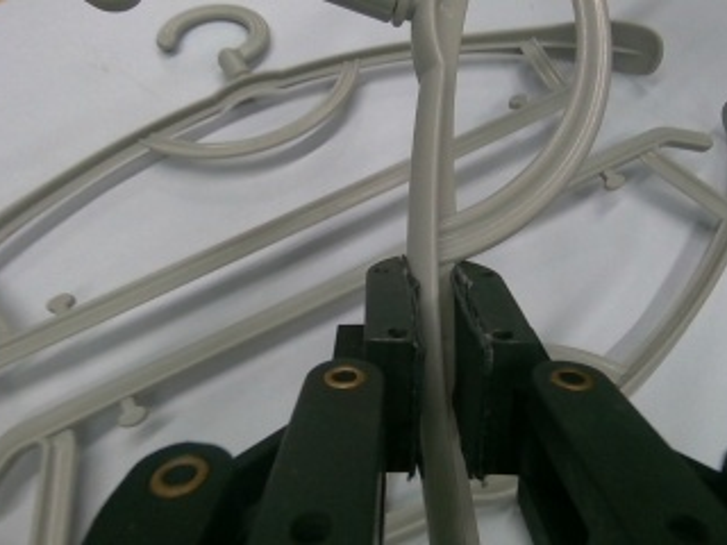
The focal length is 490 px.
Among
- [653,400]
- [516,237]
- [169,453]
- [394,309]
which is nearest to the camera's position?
[169,453]

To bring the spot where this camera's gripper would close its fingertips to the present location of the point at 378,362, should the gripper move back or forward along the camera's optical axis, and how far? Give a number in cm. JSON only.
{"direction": "back", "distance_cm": 3.4}

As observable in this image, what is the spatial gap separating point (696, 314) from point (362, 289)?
0.476 ft

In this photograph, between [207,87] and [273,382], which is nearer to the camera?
[273,382]

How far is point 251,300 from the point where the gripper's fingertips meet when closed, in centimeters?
12.0

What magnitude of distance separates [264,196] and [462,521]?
18.6cm

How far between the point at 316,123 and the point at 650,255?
174mm

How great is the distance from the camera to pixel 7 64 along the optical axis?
0.28 metres

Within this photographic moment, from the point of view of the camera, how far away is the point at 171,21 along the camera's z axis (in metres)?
0.29

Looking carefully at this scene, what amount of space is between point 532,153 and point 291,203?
0.415 feet

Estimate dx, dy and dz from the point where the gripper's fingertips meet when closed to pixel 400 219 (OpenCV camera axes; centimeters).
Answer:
(0.4, -3.2, 12.1)

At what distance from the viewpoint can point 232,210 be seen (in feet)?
0.78

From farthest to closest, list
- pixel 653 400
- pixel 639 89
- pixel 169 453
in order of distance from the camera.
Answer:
pixel 639 89, pixel 653 400, pixel 169 453

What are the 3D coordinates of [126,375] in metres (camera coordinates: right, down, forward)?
(-0.092, 0.040, 0.192)

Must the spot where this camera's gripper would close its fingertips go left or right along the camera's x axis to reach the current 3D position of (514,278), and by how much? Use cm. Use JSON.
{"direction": "right", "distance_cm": 5.4}

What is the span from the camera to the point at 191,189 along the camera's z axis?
24.2 cm

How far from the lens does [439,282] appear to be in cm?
10.6

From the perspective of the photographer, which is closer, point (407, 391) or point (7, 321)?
point (407, 391)

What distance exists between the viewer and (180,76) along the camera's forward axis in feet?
0.92

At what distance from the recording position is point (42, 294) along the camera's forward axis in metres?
0.22

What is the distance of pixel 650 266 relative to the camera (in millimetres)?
220

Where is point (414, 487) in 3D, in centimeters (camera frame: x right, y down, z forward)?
(1.9, 7.8, 17.8)

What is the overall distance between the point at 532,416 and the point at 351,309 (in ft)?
0.47

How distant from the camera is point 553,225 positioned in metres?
0.23

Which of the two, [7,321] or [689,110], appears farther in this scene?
[689,110]

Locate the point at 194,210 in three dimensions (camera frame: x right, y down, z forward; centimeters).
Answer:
(-8.0, -3.0, 23.7)

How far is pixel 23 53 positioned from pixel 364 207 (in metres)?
0.23
